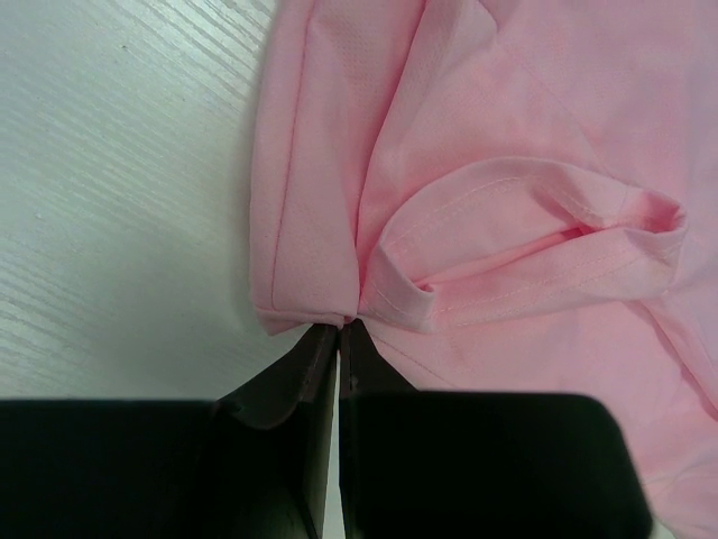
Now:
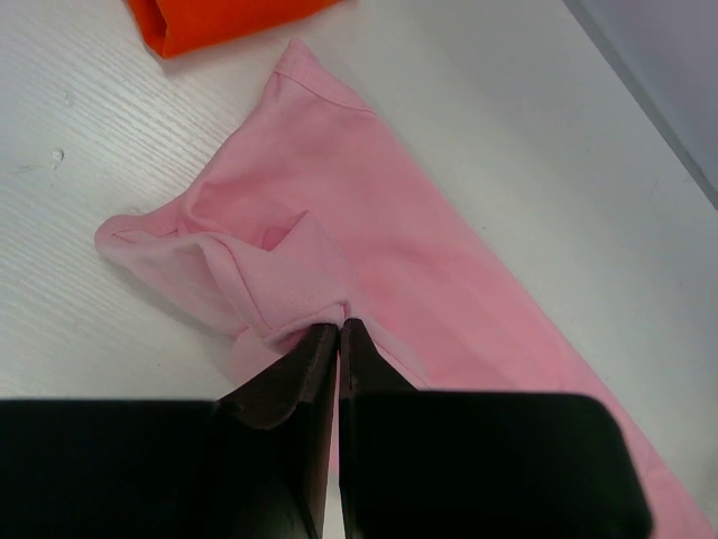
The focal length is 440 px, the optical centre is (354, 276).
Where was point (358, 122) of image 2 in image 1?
out of view
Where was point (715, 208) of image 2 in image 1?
out of view
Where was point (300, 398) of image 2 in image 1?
on the gripper
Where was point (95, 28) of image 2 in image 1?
out of view
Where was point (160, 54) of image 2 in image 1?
out of view
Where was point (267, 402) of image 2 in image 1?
on the gripper
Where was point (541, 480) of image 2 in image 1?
on the gripper
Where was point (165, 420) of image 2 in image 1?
on the gripper
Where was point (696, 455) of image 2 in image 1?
out of view
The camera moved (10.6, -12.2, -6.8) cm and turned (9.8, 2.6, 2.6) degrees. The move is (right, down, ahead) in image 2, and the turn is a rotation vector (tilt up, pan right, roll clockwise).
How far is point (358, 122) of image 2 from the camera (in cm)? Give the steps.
Match in image 1: out of view, so can't triangulate
Depth ≈ 25.9 cm
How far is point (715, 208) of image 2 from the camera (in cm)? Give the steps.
Match in image 1: out of view, so can't triangulate
Depth ≈ 43.6 cm
